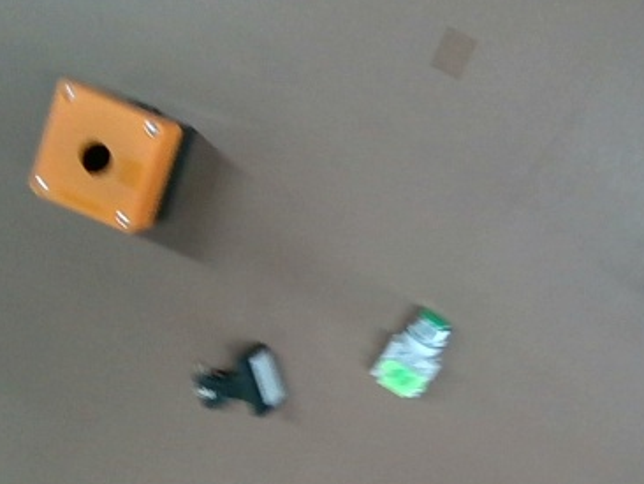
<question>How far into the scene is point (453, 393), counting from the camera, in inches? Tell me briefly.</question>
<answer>The camera is separated from point (453, 393) by 20.7 in.</answer>
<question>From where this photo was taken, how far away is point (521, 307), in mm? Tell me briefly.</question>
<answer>In camera coordinates, point (521, 307) has a depth of 508 mm.</answer>
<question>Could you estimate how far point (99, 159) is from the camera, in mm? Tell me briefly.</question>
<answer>Point (99, 159) has a depth from the camera of 492 mm.</answer>
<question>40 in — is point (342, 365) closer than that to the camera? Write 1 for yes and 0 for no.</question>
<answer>1</answer>
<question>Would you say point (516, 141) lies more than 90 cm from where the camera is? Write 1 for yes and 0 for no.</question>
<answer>0</answer>
